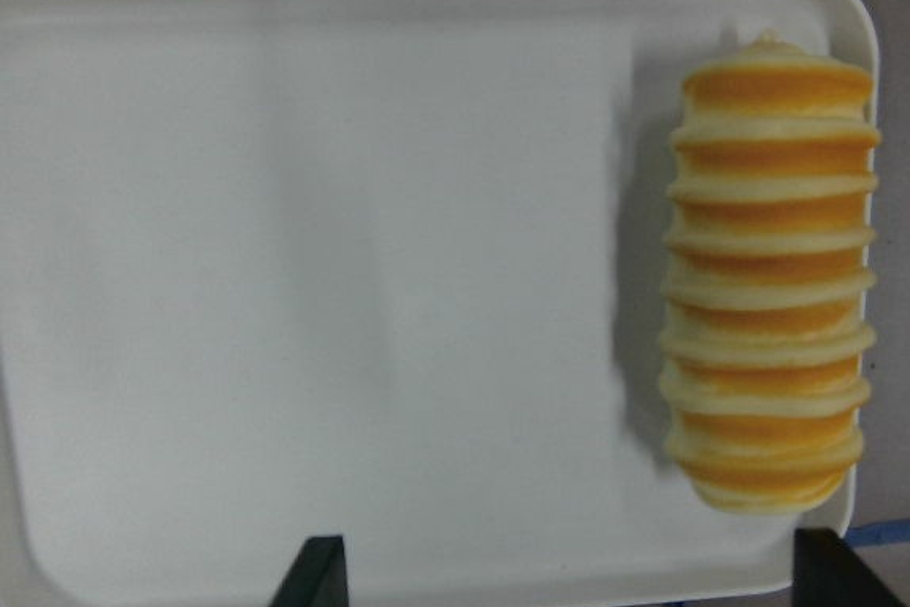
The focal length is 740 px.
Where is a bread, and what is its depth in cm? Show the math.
Pixel: (766, 335)
Opposite edges: (668, 271), (872, 276)
Apparent size = sqrt((872 - 668)^2 + (276 - 271)^2) = 204 px
Physical size ≈ 5.8 cm
Distance from the camera = focal length * physical size / apparent size = 740 * 5.8 / 204 = 21.0 cm
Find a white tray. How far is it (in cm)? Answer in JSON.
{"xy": [333, 224], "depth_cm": 24.0}
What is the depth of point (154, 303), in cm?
24.1
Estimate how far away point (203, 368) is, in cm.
24.6
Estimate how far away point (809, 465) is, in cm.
21.6
